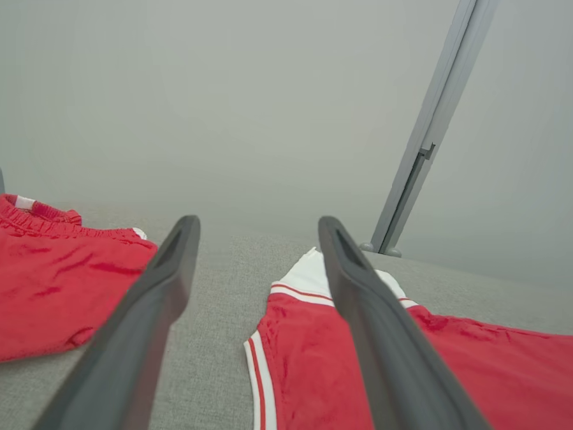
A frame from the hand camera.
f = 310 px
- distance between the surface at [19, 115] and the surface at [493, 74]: 1041 mm.
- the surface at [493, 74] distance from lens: 622 mm.
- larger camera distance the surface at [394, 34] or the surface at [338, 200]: The surface at [338, 200].
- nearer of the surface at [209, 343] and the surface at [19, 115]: The surface at [209, 343].
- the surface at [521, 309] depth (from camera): 413 mm.
